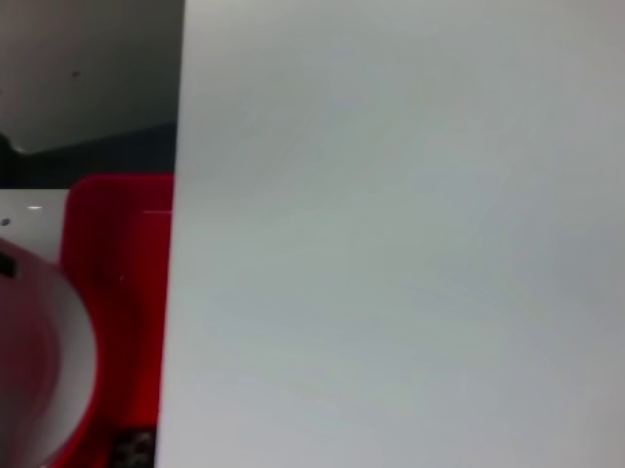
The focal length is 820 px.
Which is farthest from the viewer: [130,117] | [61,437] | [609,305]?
[130,117]

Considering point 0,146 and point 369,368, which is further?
point 0,146

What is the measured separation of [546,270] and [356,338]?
71mm

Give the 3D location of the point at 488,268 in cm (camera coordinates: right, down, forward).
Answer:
(6.2, 1.2, 29.0)

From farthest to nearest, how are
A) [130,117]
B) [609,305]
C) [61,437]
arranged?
[130,117], [61,437], [609,305]

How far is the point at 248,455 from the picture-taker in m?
0.289

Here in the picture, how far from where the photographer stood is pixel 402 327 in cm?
29.0

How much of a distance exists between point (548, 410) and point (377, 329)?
64 millimetres

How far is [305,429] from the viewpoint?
28.7 centimetres

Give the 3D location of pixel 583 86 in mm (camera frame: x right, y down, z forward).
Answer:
(99, -54, 301)

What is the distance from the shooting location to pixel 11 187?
1.109 meters

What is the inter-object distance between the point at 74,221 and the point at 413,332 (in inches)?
22.32

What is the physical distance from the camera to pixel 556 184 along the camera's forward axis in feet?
0.963

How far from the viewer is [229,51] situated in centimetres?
33.0

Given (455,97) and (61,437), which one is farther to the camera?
(61,437)

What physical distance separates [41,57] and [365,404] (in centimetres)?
74.2

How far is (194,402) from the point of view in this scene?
0.297m

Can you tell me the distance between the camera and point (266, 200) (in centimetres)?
31.1

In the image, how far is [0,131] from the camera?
1050 mm

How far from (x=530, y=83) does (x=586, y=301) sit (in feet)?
0.273

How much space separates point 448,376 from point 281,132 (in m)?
0.111

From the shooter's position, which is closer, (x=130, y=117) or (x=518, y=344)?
(x=518, y=344)

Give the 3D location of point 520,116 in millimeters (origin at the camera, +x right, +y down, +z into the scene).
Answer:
(76, -43, 302)
